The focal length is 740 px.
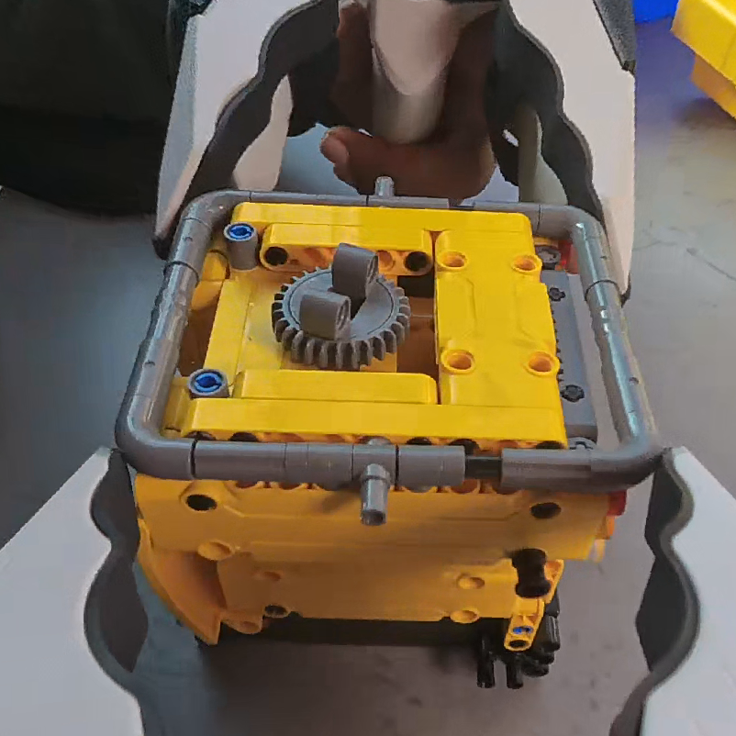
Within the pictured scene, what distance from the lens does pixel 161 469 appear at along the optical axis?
0.133 meters

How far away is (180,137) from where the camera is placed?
0.656 ft

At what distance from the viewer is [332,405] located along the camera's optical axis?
0.459 feet

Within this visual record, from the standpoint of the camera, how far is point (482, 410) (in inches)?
5.47

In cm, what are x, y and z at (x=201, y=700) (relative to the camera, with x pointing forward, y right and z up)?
(19.8, -4.8, -9.7)

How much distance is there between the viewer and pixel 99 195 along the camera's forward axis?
367mm

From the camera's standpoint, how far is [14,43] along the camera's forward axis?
0.364 metres

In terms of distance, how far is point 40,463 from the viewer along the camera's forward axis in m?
0.263

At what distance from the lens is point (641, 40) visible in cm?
51.5

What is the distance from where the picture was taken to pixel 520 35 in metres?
0.220
